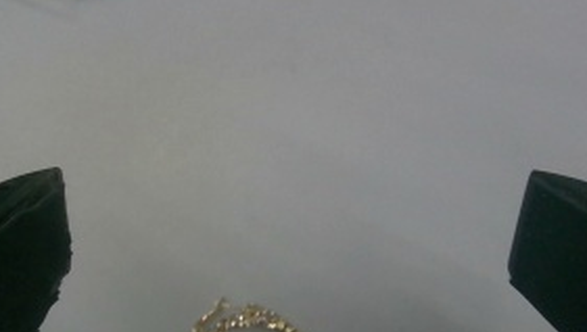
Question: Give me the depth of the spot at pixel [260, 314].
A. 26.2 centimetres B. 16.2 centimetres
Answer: B. 16.2 centimetres

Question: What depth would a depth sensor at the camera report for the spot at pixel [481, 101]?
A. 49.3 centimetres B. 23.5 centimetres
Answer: B. 23.5 centimetres

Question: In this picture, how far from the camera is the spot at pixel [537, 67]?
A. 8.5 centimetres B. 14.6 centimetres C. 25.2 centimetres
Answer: C. 25.2 centimetres

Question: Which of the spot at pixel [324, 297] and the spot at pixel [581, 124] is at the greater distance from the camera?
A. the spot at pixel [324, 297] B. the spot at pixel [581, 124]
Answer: B. the spot at pixel [581, 124]

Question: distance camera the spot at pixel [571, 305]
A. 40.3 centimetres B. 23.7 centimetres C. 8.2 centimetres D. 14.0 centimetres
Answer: C. 8.2 centimetres

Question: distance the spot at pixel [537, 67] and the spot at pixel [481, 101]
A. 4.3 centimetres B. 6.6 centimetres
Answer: A. 4.3 centimetres

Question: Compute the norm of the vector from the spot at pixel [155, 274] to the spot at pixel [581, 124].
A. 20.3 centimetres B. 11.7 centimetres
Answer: A. 20.3 centimetres

